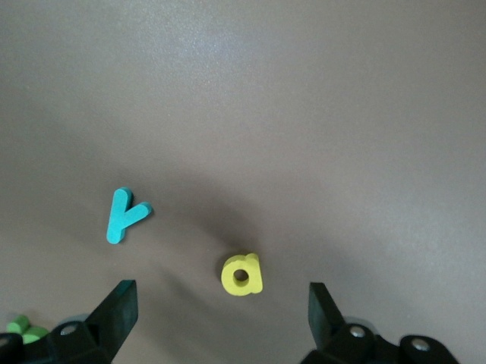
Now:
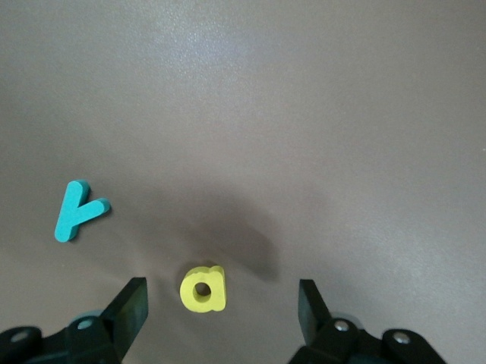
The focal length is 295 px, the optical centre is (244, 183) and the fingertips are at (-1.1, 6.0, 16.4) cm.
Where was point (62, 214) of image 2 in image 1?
[112, 219]
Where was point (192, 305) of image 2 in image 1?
[233, 290]
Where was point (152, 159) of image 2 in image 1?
[185, 163]
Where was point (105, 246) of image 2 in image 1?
[150, 244]
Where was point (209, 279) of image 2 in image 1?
[246, 266]
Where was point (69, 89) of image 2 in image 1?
[106, 106]
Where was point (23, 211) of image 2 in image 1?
[77, 220]
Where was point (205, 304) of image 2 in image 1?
[244, 288]
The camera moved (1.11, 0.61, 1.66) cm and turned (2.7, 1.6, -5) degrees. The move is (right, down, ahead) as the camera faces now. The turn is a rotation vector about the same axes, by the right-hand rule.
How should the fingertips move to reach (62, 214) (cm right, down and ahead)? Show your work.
Same point in image 1: (112, 219)
Lens distortion: small
With the camera's turn undone = (112, 219) rotated by (-2.7, -1.6, 5) degrees = (98, 221)
Shift in x = 98 - 62 = 36 px
Pixels from centre = 98 - 244 = -146 px
Depth = (focal length · move right - pixels from centre · move ahead) / shift = (295 · 1.11 - (-146) · 1.66) / 36 = (327.45 - (-242.36)) / 36 = 569.81 / 36 = 15.8 cm
Right of the camera ≈ -9.9 cm
Down from the camera ≈ 1.7 cm
From the fingertips = (right, down, depth) - fingertips = (-9.9, 1.7, 15.8) - (-1.1, 6.0, 16.4) = (-8.8, -4.3, -0.6) cm
Would the fingertips close on that exact spot? no
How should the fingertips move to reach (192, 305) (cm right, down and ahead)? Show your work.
Same point in image 1: (233, 290)
Lens distortion: small
With the camera's turn undone = (233, 290) rotated by (-2.7, -1.6, 5) degrees = (214, 304)
Shift in x = 214 - 192 = 22 px
Pixels from centre = 214 - 244 = -30 px
Depth = (focal length · move right - pixels from centre · move ahead) / shift = (295 · 1.11 - (-30) · 1.66) / 22 = (327.45 - (-49.8)) / 22 = 377.25 / 22 = 17.1 cm
Right of the camera ≈ -3.1 cm
Down from the camera ≈ 7.2 cm
From the fingertips = (right, down, depth) - fingertips = (-3.1, 7.2, 17.1) - (-1.1, 6.0, 16.4) = (-2.0, 1.2, 0.7) cm
Would the fingertips close on that exact spot? maybe
